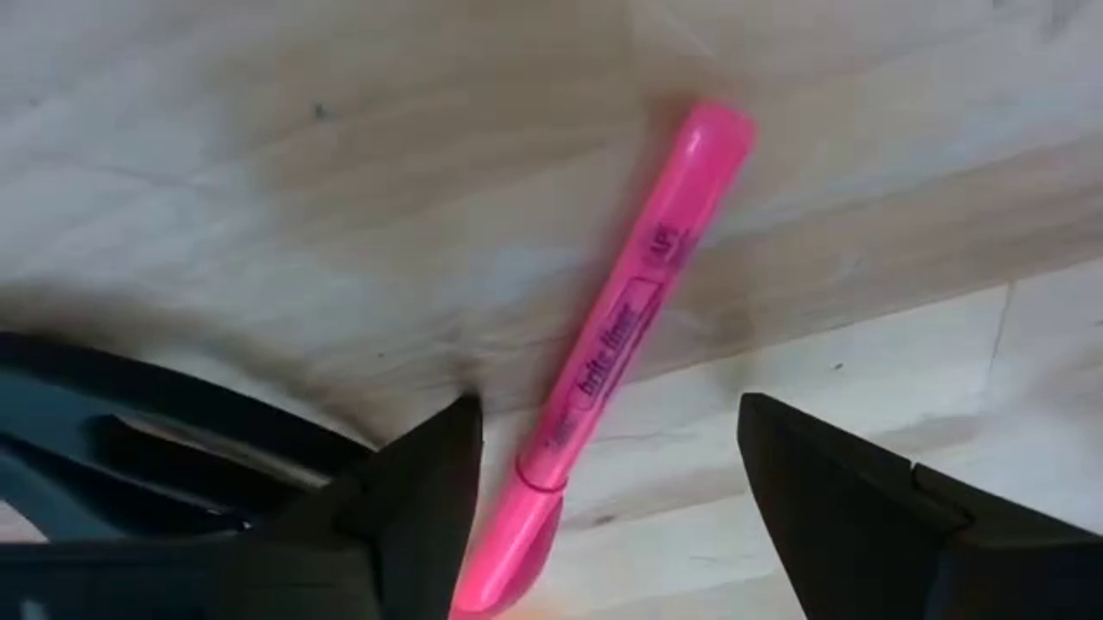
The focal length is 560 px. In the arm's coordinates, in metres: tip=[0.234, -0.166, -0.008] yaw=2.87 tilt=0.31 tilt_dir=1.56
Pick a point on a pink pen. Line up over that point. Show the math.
Pink pen: pixel (624, 336)
Going straight down, the gripper lands at: (606, 406)
Gap right in the image ≈ 0.001 m
Gap up in the image ≈ 0.022 m
Image right, in the arm's axes = (cos(yaw), sin(yaw)) = (cos(2.87), sin(2.87)) = (-0.963, 0.268)
Image up, in the arm's axes = (-sin(yaw), cos(yaw)) = (-0.268, -0.963)
Move = gap right · image right + gap up · image up = 0.001 · (-0.963, 0.268) + 0.022 · (-0.268, -0.963) = (-0.007, -0.021) m
Goal = tip + move = (0.234, -0.166) + (-0.007, -0.021) = (0.227, -0.187) m
Length of the move = √((-0.007)² + (-0.021)²) = 0.022 m
Lined up before the move (within 0.02 m)? 0.022 ≥ 0.02, so no
